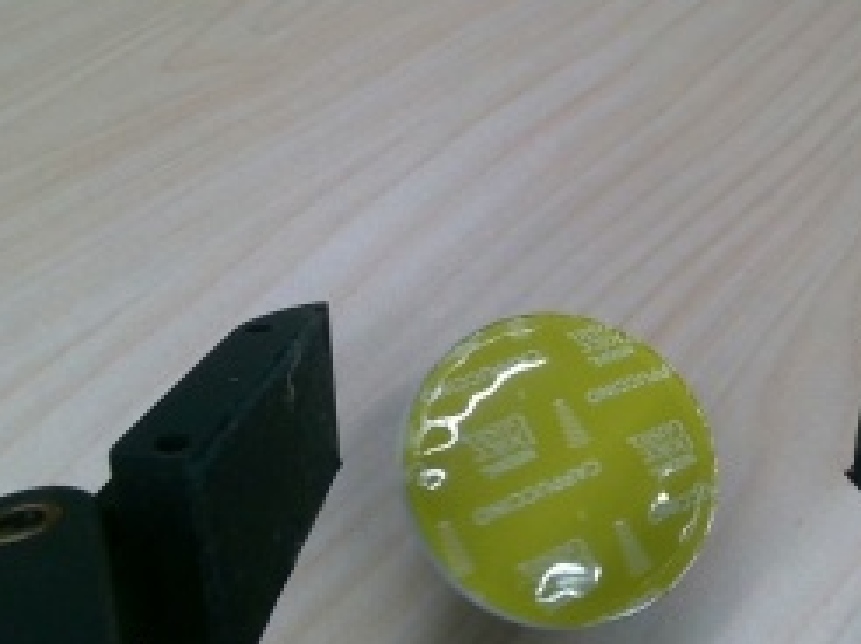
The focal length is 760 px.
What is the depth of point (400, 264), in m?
0.177
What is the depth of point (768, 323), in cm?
18.5
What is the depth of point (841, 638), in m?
0.151
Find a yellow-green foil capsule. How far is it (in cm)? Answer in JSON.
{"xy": [554, 467], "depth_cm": 11.9}
